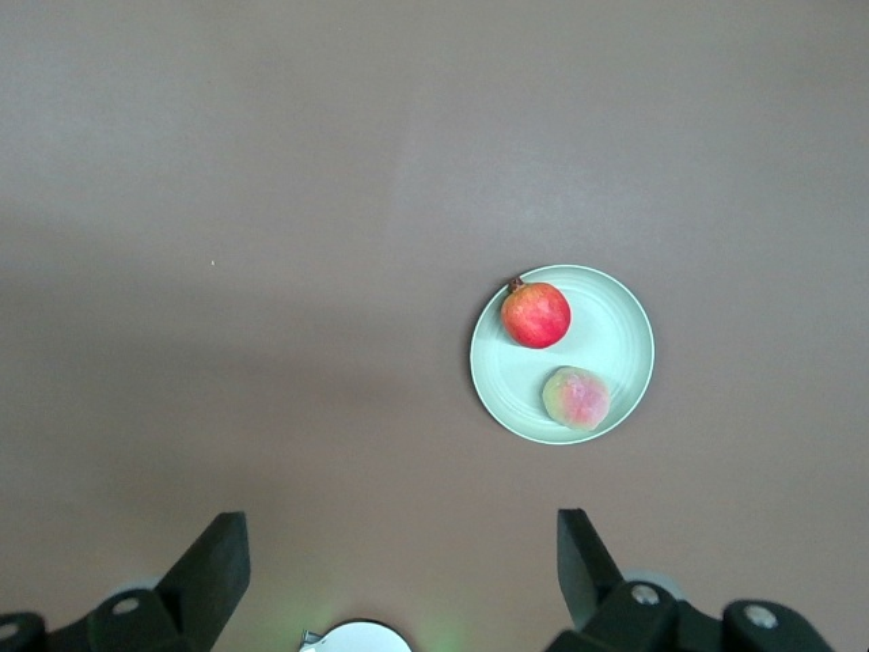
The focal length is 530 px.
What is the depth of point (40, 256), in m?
0.660
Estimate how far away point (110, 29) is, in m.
0.618
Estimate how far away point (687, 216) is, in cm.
63.6
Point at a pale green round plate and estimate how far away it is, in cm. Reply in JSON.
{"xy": [607, 340], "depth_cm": 65.5}
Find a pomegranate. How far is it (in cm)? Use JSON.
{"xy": [535, 311], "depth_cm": 58.9}
